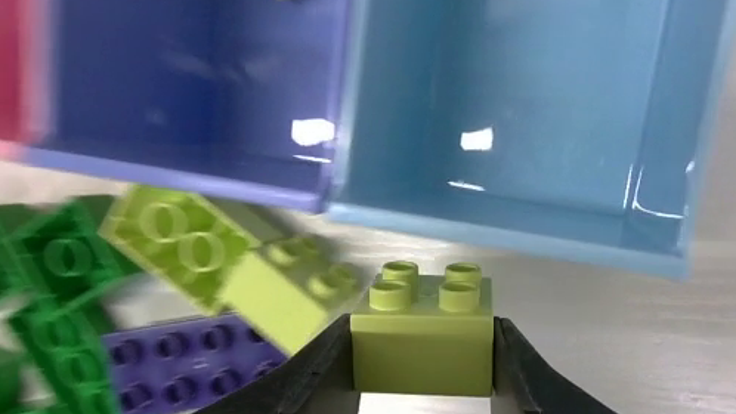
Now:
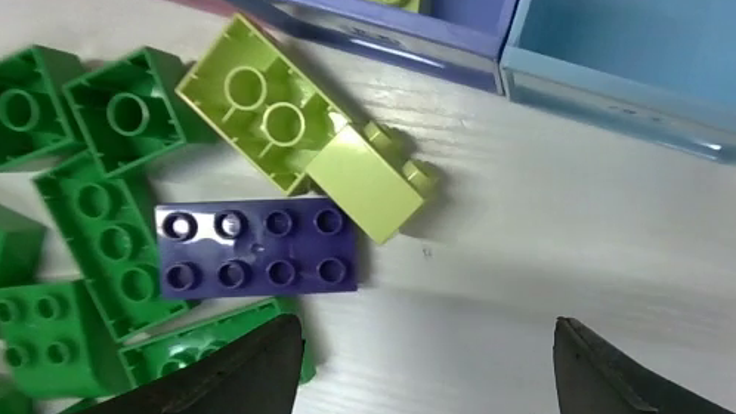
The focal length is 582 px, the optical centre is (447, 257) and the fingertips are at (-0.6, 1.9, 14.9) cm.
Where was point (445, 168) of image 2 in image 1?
[363, 266]
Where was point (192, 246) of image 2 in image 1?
[141, 369]
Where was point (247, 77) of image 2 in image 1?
[166, 213]
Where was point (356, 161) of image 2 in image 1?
[264, 283]
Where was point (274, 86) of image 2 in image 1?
[194, 215]
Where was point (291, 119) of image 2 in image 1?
[209, 246]
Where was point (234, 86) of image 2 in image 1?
[156, 222]
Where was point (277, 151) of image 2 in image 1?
[200, 276]
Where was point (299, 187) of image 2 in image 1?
[225, 306]
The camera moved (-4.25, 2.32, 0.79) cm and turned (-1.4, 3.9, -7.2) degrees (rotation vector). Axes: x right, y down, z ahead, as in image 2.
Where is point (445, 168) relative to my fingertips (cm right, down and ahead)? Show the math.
In image 1: (363, 266)
Lens distortion: small
Without the rotation = (363, 266) rotated by (1.4, -3.9, 7.2) degrees = (323, 239)
Shift in x = 323 − 445 = -122 px
Pixels from centre = 323 − 447 = -124 px
Depth = (focal length × move right − pixels from centre × move ahead) / shift = (582 × (-4.25) − (-124) × 0.79) / (-122) = (-2473.5 − (-97.96)) / (-122) = -2375.54 / (-122) = 19.5 cm
Right of the camera = (x − centre x) × depth / focal length = (445 − 447) × 19.5 / 582 = -0.1 cm
Down from the camera = (y − centre y) × depth / focal length = (168 − 257) × 19.5 / 582 = -3.0 cm
Offset = (right, down, depth) − fingertips = (-0.1, -3.0, 19.5) − (-0.6, 1.9, 14.9) = (0.5, -4.9, 4.6) cm
Between the fingers? no
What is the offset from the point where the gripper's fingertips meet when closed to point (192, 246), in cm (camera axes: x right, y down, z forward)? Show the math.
In image 1: (141, 369)
Lens distortion: small
Without the rotation = (141, 369) rotated by (1.4, -3.9, 7.2) degrees = (78, 315)
Shift in x = 78 − 192 = -114 px
Pixels from centre = 78 − 447 = -369 px
Depth = (focal length × move right − pixels from centre × move ahead) / shift = (582 × (-4.25) − (-369) × 0.79) / (-114) = (-2473.5 − (-291.51)) / (-114) = -2181.99 / (-114) = 19.1 cm
Right of the camera = (x − centre x) × depth / focal length = (192 − 447) × 19.1 / 582 = -8.4 cm
Down from the camera = (y − centre y) × depth / focal length = (246 − 257) × 19.1 / 582 = -0.4 cm
Offset = (right, down, depth) − fingertips = (-8.4, -0.4, 19.1) − (-0.6, 1.9, 14.9) = (-7.8, -2.3, 4.2) cm
Between the fingers? no
